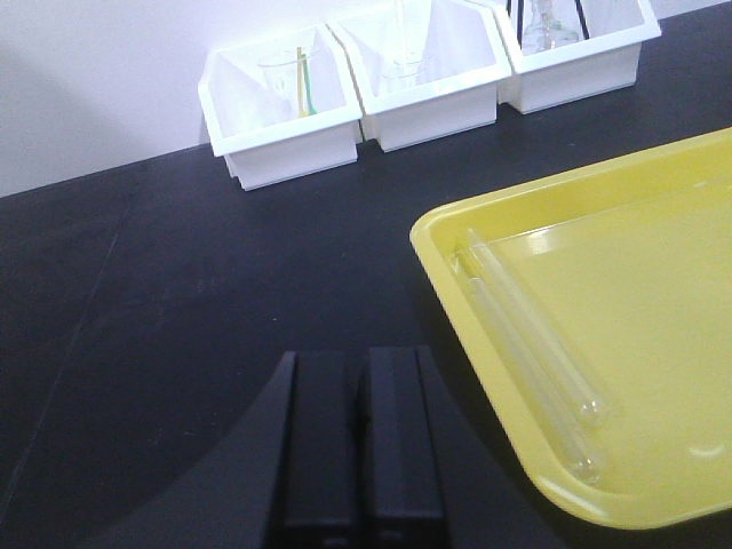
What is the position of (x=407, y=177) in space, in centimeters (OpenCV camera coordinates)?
(5.1, -7.1, 55.4)

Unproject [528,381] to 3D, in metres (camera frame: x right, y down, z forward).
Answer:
(0.092, 0.070, 0.302)

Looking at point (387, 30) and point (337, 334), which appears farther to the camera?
point (387, 30)

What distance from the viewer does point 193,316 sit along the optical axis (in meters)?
0.429

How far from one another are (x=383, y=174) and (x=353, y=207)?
66 mm

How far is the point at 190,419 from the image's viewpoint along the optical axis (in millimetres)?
336

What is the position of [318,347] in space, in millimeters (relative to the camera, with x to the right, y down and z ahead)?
(-24, 63, 366)

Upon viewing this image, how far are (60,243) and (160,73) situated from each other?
266 mm

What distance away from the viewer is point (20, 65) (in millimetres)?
705

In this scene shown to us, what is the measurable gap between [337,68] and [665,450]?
454 mm

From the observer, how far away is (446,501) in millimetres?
76

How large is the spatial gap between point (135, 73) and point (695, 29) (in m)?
0.736

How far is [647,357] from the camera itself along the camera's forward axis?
0.990 ft

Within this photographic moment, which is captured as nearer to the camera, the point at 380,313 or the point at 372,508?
the point at 372,508

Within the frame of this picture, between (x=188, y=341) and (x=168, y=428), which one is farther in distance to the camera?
(x=188, y=341)

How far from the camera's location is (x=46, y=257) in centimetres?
57.8

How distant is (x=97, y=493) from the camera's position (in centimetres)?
30.2

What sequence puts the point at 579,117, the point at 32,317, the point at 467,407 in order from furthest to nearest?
1. the point at 579,117
2. the point at 32,317
3. the point at 467,407

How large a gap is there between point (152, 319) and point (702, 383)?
1.195 feet

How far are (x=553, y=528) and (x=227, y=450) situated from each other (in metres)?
0.207

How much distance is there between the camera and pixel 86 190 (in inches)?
28.70

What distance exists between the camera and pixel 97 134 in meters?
0.761

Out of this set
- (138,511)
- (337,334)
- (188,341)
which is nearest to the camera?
(138,511)
